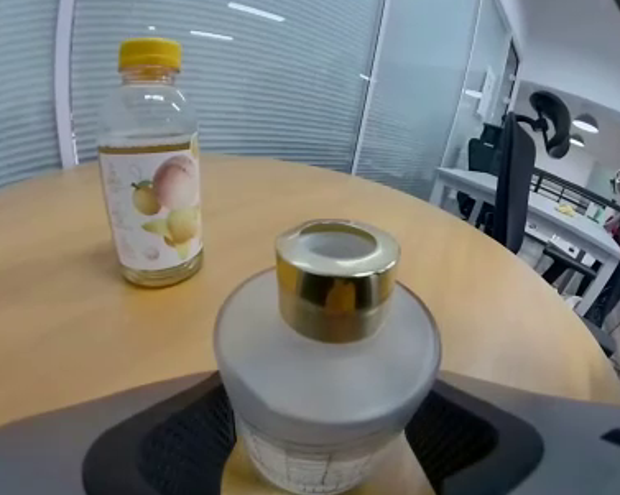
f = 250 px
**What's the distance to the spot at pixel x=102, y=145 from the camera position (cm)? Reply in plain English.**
Depth: 12.4 centimeters.

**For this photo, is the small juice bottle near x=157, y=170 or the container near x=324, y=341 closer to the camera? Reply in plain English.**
The nearer one is the container.

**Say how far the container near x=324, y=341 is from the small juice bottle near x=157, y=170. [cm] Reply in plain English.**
14.3 centimeters

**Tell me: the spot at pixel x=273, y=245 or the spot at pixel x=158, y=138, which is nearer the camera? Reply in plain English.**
The spot at pixel x=158, y=138 is closer.

